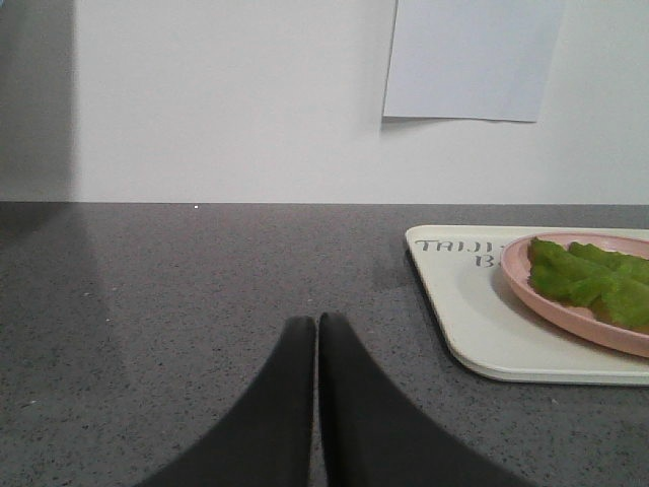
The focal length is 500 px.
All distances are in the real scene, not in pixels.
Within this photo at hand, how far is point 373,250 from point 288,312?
0.158 meters

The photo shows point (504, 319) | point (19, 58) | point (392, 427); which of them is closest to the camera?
point (392, 427)

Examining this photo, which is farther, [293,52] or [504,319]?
[293,52]

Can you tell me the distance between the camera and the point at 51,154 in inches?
25.14

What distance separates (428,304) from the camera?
40.6 cm

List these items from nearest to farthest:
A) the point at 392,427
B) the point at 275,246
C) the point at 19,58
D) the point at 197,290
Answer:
the point at 392,427
the point at 197,290
the point at 275,246
the point at 19,58

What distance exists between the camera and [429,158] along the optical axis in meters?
0.659

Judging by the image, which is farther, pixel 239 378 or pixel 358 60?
pixel 358 60

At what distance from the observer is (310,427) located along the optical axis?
0.072 m

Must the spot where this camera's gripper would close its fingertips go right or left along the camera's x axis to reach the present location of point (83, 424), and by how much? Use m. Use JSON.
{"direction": "left", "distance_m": 0.122}

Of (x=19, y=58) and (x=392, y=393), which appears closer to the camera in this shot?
(x=392, y=393)

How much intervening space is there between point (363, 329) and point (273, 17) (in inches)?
15.80

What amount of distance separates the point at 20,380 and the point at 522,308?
1.167ft

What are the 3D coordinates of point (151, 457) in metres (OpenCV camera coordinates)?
(-0.079, 0.116, 0.248)

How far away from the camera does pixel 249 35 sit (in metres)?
0.601

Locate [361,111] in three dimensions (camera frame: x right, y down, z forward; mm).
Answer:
(63, -139, 635)

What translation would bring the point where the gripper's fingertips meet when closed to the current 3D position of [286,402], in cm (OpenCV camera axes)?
(-0.4, -0.2, -4.2)

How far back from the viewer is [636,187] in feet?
2.241

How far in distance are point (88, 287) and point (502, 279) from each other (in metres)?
0.358

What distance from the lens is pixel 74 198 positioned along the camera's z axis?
65.9 cm

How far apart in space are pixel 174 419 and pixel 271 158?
423 mm

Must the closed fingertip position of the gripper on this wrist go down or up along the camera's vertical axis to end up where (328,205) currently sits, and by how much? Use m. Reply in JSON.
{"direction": "up", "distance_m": 0.050}

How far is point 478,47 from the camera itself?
607 mm

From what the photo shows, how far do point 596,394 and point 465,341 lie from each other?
82 mm

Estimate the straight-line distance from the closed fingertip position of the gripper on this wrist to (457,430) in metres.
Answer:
0.189

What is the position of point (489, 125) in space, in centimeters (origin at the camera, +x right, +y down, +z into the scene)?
(22.8, -12.2, 64.7)

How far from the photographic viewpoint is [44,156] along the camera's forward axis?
0.639 m
